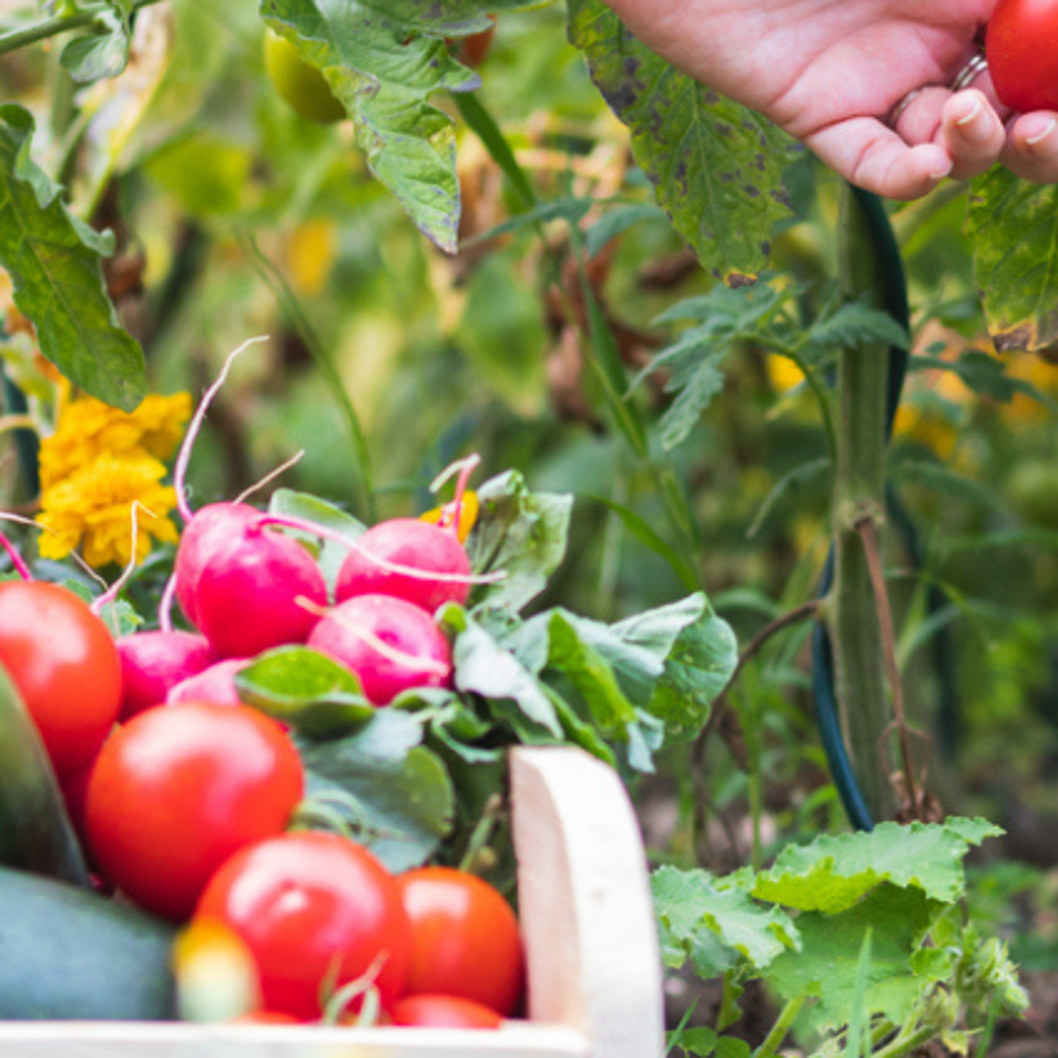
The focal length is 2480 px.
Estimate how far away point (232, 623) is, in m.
0.778
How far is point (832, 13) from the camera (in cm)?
90.0
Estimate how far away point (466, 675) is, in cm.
73.4
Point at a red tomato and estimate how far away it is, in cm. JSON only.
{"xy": [187, 800], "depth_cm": 67.1}
